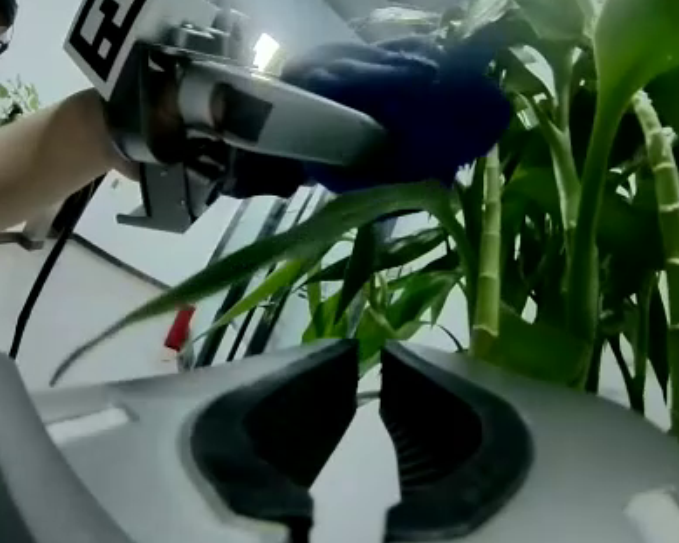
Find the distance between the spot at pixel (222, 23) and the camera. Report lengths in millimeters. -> 109 millimeters.
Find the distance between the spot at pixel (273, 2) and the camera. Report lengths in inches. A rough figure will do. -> 63 inches.
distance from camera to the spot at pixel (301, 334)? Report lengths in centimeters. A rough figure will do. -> 136 centimeters.
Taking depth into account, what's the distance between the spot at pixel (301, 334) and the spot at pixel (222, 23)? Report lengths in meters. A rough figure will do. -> 1.34 meters.
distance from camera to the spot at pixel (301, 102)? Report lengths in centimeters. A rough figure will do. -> 9 centimeters.
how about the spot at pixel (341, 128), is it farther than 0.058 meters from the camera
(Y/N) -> Y.
